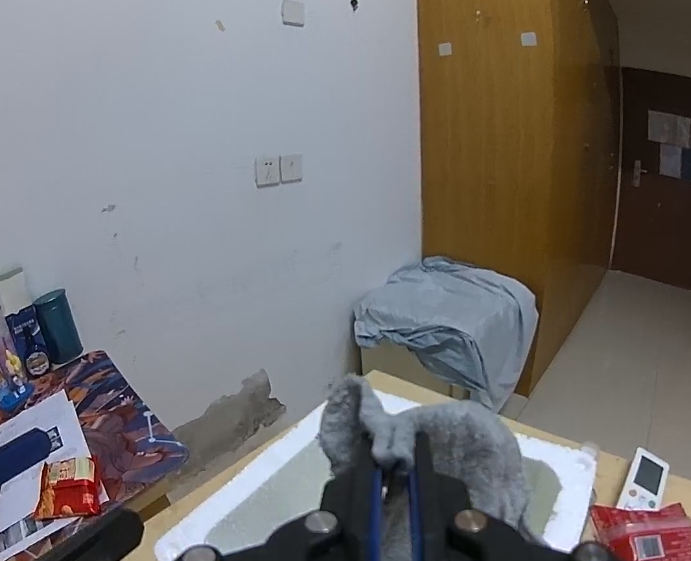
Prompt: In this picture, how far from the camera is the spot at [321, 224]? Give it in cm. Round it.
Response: 133 cm.

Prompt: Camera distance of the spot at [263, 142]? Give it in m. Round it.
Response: 1.11 m.

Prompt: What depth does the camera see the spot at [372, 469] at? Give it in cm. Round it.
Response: 9 cm.

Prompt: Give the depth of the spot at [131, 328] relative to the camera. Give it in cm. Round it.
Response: 91 cm.

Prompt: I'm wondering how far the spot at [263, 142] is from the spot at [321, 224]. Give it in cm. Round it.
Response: 35 cm.

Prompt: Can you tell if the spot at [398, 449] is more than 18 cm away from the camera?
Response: No.

